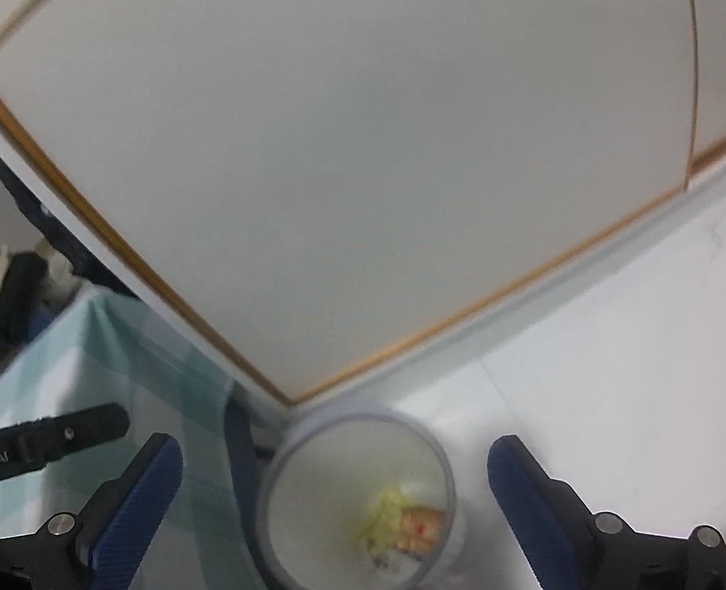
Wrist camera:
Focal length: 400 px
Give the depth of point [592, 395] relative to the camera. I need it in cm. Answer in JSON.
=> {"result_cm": 51.8}
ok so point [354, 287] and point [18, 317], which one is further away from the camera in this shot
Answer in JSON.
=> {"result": "point [18, 317]"}
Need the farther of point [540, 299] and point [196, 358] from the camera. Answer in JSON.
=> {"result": "point [540, 299]"}
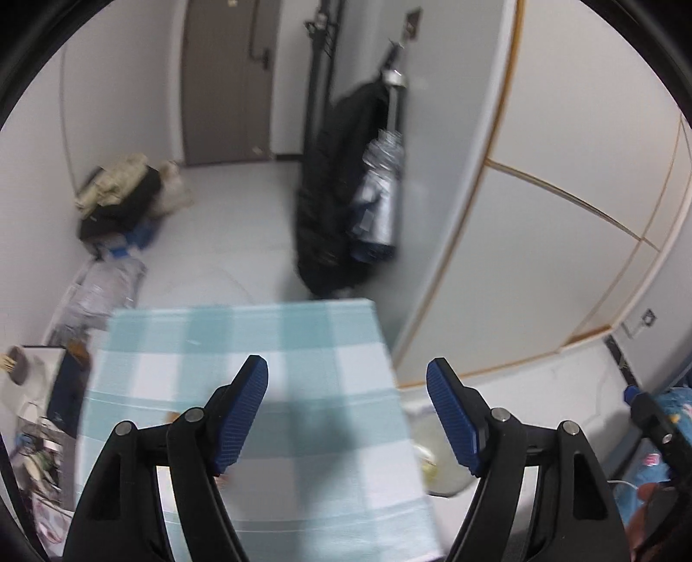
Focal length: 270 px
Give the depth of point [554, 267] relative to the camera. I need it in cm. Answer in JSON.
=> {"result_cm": 40.3}
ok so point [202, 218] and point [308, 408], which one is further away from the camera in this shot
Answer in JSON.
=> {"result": "point [202, 218]"}
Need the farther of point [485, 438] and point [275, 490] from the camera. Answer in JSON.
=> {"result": "point [275, 490]"}
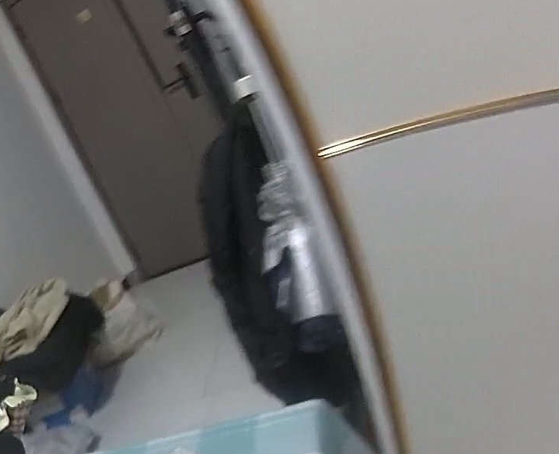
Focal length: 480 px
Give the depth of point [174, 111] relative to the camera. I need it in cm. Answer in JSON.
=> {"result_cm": 253.3}
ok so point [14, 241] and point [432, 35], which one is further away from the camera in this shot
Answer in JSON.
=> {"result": "point [14, 241]"}
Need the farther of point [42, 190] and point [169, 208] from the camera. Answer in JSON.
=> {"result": "point [169, 208]"}
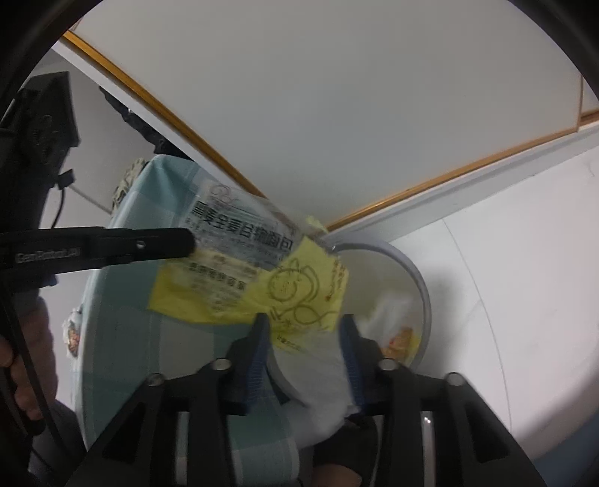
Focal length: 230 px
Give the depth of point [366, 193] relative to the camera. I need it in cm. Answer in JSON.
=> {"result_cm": 39.2}
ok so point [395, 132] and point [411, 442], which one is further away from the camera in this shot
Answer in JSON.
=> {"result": "point [395, 132]"}
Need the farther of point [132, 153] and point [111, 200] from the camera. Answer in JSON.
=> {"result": "point [132, 153]"}
